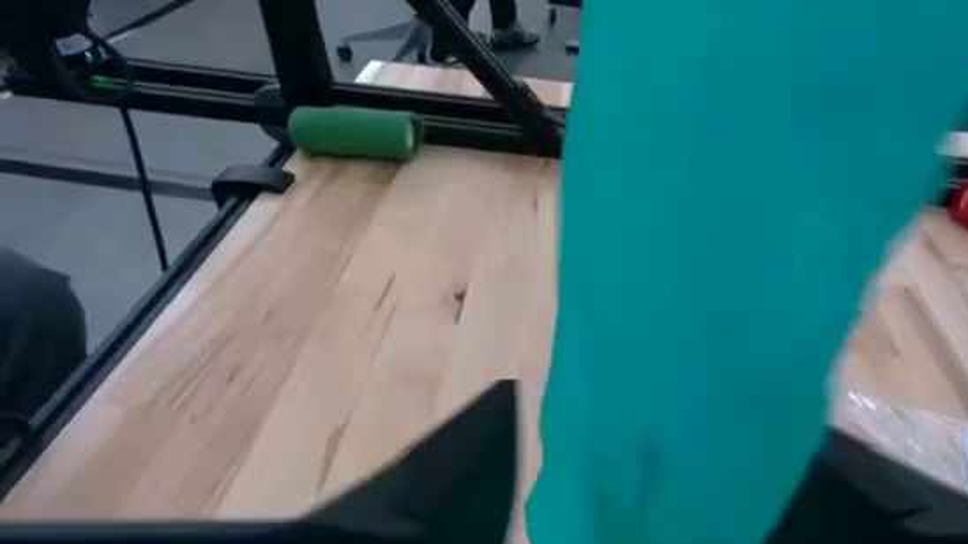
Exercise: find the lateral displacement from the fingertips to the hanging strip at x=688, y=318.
right by 0.004 m
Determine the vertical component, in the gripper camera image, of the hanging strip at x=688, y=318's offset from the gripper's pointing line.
up by 0.032 m
